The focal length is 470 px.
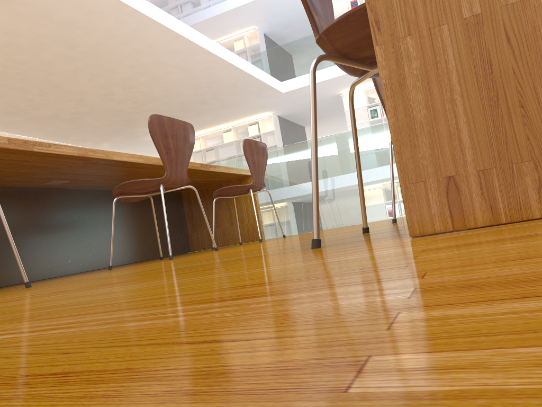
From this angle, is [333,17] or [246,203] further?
[246,203]

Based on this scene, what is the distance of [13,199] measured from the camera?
2.70m

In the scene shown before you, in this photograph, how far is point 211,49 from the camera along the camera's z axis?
23.6 ft

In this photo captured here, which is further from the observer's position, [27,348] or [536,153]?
[536,153]

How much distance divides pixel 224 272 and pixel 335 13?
10453 millimetres

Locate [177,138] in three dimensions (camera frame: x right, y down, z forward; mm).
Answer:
(-467, -327, 2348)

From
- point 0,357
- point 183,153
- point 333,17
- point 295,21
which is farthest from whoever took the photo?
point 295,21

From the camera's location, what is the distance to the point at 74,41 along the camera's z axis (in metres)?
6.34

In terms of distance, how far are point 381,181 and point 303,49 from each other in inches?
243

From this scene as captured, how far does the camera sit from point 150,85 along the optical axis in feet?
26.5

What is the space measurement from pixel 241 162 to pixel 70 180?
1.65 metres

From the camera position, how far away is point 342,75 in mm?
8822

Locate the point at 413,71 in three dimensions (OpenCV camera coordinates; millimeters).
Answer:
(191, -176, 627)

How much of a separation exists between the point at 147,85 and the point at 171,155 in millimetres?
6252

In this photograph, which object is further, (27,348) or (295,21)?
(295,21)

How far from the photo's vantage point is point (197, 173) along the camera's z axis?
336 cm

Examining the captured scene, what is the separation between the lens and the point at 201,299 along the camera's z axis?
1.08 feet

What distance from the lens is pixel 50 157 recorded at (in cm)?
218

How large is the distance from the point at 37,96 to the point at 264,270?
8442mm

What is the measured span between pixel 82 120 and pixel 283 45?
424cm

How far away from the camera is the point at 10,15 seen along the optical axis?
5.51 meters

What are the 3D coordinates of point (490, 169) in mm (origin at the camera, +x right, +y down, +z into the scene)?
(276, -42, 590)

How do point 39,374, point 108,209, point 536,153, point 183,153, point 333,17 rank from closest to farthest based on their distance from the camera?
1. point 39,374
2. point 536,153
3. point 333,17
4. point 183,153
5. point 108,209
